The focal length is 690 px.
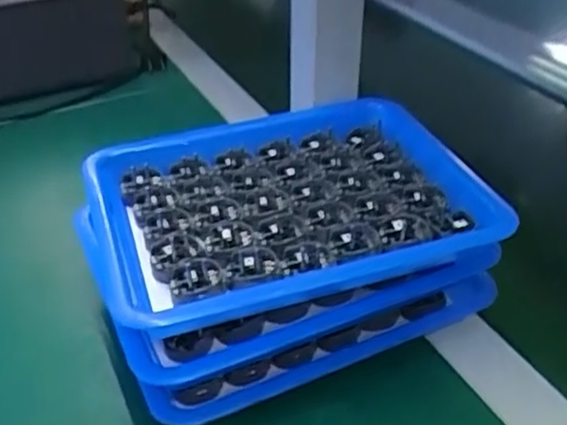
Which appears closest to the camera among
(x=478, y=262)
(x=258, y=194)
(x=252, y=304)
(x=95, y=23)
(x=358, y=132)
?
(x=252, y=304)

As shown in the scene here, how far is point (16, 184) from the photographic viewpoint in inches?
23.81

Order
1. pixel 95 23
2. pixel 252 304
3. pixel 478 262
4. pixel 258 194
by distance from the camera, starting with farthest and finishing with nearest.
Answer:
1. pixel 95 23
2. pixel 258 194
3. pixel 478 262
4. pixel 252 304

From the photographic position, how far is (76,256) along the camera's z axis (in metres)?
0.49

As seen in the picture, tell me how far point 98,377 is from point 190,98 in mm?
379

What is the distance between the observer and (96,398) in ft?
1.36

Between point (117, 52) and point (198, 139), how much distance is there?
0.48m

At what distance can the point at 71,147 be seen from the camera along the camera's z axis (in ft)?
2.12

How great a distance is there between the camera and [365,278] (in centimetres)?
34.5

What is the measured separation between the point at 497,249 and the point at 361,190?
86mm

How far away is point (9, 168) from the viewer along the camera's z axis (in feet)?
2.03

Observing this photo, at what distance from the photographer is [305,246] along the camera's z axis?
1.214 feet

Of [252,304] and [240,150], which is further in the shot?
[240,150]

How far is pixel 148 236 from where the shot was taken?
0.39m

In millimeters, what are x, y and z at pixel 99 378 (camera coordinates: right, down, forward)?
(-112, 102, 420)

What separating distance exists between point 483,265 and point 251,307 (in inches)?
5.33

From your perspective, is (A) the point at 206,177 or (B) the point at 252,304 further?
(A) the point at 206,177

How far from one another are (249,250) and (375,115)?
0.15 m

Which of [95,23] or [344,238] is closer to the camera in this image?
[344,238]

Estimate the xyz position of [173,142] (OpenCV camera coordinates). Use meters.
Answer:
(-0.072, -0.046, 0.451)

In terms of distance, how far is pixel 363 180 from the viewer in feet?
1.39

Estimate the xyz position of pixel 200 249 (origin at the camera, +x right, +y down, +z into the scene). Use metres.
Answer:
(-0.045, 0.020, 0.373)

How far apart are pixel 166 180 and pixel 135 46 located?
1.569 feet
